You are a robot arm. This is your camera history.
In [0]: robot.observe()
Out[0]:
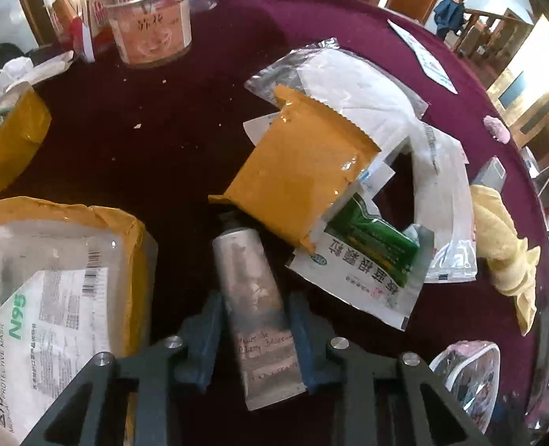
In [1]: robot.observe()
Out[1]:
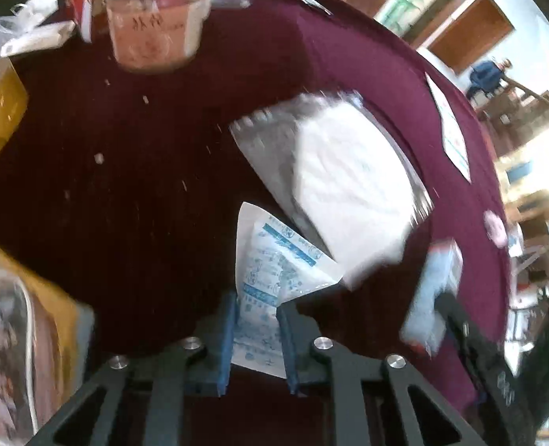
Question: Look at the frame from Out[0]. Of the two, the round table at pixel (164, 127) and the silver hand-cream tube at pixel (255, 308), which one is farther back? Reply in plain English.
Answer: Comparing the silver hand-cream tube at pixel (255, 308) and the round table at pixel (164, 127), the more distant object is the round table.

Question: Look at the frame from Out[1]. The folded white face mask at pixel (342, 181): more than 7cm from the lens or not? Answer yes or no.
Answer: yes

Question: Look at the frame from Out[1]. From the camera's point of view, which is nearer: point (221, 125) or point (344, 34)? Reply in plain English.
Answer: The nearer to the camera, of point (221, 125) and point (344, 34), is point (221, 125).

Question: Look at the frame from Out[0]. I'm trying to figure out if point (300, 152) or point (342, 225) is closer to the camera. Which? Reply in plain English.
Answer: Of the two, point (300, 152) and point (342, 225), the one nearest the camera is point (300, 152).

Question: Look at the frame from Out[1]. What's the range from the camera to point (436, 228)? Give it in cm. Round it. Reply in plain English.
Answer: Point (436, 228) appears at a camera distance of 21cm.

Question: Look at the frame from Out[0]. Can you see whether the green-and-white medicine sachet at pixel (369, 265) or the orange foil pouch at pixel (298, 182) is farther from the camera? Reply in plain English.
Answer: Between the green-and-white medicine sachet at pixel (369, 265) and the orange foil pouch at pixel (298, 182), the more distant from the lens is the green-and-white medicine sachet.

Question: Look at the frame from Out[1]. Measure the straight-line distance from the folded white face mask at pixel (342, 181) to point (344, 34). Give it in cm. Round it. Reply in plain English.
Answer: The segment joining the folded white face mask at pixel (342, 181) and point (344, 34) has a length of 29cm.

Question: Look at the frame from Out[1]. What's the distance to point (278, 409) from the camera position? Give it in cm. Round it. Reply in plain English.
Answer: Seen from the camera, point (278, 409) lies at a depth of 12cm.

